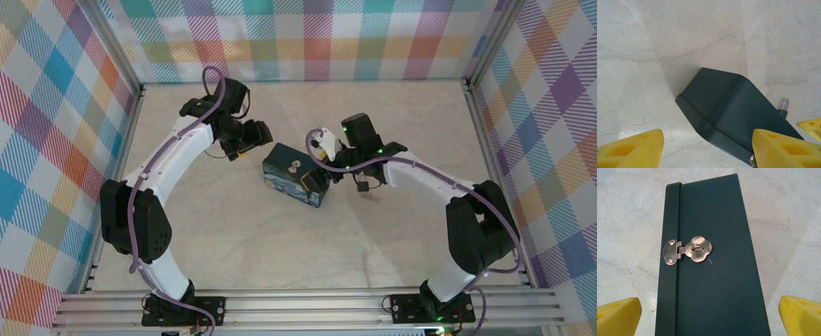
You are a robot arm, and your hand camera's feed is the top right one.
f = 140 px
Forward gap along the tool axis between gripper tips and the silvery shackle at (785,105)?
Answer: 23.5 centimeters
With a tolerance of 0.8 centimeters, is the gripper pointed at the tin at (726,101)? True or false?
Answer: false
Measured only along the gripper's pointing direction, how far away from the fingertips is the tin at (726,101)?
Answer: 5.1 centimeters
